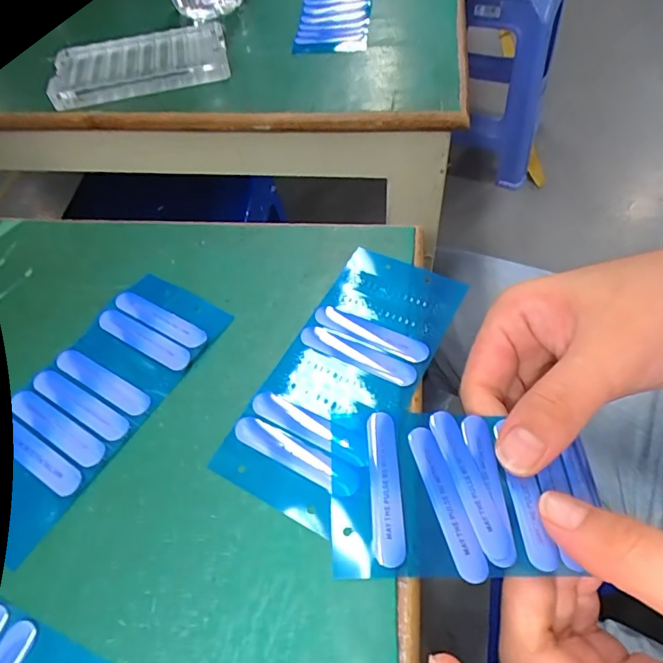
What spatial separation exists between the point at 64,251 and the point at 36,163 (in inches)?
7.14

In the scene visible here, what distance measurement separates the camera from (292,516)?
159 millimetres

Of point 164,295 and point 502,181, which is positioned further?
point 502,181

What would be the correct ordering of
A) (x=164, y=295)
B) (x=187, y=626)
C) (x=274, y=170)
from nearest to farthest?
1. (x=187, y=626)
2. (x=164, y=295)
3. (x=274, y=170)

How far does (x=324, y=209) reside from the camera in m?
0.363

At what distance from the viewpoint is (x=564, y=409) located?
0.157m

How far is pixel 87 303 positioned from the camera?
0.220 metres

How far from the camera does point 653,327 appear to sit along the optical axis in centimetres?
16.1

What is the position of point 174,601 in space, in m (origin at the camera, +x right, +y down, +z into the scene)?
(-0.049, 0.085, 0.148)

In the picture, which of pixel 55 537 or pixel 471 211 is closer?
pixel 55 537

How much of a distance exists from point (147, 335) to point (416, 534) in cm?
13.5

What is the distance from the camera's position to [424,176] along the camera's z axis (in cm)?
32.6

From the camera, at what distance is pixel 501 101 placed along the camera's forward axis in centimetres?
154.1

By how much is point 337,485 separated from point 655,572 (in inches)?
3.67

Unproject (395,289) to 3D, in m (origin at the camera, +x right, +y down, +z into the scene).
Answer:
(0.028, -0.018, 0.209)

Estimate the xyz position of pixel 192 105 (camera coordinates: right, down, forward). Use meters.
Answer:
(-0.100, -0.163, 0.340)

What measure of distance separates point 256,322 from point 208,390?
0.119ft

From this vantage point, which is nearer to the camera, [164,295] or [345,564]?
[345,564]

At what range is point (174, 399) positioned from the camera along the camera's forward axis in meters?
0.188

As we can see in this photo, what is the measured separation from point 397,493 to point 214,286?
125 millimetres

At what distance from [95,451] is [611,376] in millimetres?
185

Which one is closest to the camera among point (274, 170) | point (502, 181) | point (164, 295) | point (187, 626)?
point (187, 626)

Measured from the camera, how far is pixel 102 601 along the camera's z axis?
0.150 meters
